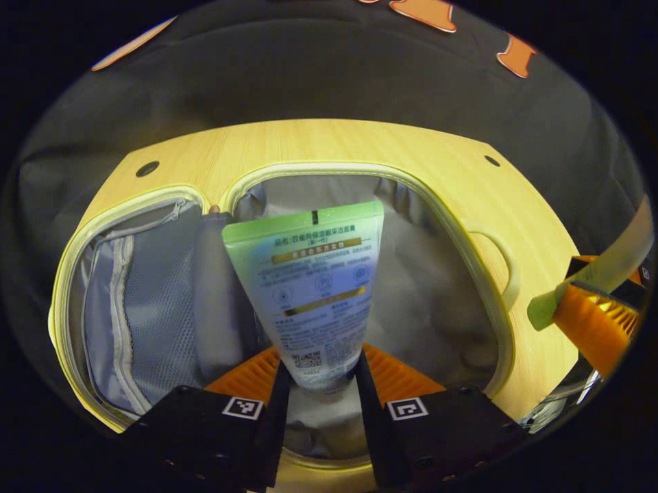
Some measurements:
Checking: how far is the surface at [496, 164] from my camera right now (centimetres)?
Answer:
roughly 44.5 cm
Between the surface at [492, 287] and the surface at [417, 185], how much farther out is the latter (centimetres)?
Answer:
roughly 6.6 cm
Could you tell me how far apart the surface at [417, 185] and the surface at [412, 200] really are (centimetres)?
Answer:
roughly 2.1 cm
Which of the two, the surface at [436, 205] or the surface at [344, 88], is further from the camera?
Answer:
the surface at [344, 88]
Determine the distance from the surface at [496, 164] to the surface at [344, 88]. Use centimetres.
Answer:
roughly 47.4 cm
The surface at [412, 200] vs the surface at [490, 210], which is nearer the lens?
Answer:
the surface at [412, 200]
